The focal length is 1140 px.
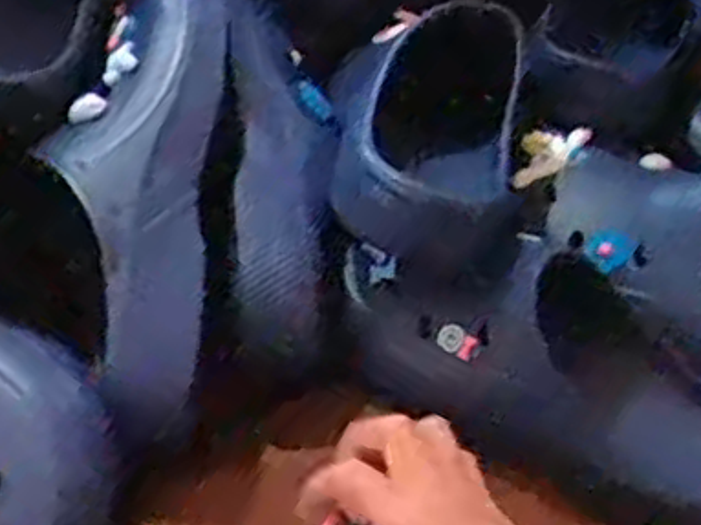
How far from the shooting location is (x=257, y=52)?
2.140ft

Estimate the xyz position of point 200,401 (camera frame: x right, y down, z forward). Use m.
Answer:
(-0.073, 0.068, 0.558)

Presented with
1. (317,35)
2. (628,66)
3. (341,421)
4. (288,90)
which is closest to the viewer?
(341,421)

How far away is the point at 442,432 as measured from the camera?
0.544 metres

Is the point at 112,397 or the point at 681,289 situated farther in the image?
the point at 681,289

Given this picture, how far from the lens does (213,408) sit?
560 millimetres

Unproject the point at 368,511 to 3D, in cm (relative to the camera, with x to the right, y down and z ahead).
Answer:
(0.8, 10.9, 50.1)

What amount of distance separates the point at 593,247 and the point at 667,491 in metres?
0.140

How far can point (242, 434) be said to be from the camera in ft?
1.848

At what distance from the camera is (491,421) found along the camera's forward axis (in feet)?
1.894

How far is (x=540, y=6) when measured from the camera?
0.808 m

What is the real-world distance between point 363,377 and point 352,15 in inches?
13.95

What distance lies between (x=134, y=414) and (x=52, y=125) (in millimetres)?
151

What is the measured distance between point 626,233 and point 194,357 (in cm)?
25.7

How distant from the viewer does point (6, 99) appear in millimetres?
560

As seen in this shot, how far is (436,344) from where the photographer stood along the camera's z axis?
579 millimetres

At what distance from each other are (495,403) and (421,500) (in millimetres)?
95

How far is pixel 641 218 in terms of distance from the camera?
0.658m

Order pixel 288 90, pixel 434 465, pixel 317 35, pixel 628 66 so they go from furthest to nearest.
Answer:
pixel 317 35
pixel 628 66
pixel 288 90
pixel 434 465

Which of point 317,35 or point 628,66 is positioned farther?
point 317,35

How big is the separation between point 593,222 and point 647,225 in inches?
1.28

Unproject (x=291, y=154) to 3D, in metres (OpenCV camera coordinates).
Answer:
(-0.032, -0.058, 0.621)

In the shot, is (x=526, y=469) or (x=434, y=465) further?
(x=526, y=469)
